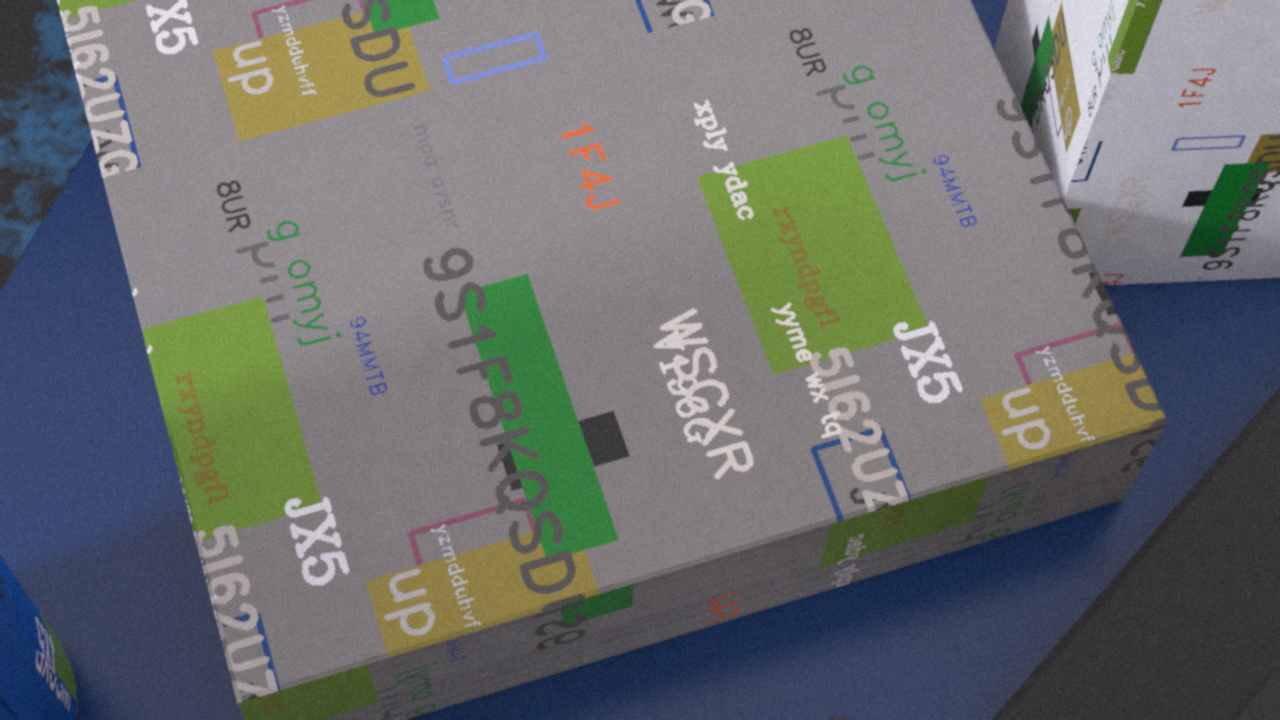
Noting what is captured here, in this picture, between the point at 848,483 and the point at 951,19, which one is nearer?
the point at 848,483

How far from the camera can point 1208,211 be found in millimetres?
471

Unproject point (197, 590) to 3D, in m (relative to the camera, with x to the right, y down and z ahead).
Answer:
(-0.092, 0.048, 0.466)

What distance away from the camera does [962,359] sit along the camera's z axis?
0.445 m

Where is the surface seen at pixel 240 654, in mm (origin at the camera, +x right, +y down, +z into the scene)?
(-74, 55, 416)

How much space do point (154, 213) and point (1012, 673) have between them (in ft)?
0.656

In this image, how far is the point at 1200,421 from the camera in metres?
0.486

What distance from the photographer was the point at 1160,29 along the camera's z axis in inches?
16.05

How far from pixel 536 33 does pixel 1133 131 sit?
0.418 ft

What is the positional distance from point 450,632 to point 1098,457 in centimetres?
13.4

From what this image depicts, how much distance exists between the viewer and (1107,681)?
17.63 inches

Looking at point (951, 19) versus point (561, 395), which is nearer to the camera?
point (561, 395)

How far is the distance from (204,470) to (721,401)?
102 mm

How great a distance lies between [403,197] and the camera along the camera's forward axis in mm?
459

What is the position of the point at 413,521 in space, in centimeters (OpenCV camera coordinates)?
(-4.3, 3.1, 42.8)

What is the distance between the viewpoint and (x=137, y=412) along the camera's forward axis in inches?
19.02

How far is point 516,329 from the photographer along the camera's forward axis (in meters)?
0.447

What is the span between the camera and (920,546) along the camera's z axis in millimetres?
461

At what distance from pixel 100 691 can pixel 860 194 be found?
0.186 m

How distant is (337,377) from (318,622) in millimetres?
51
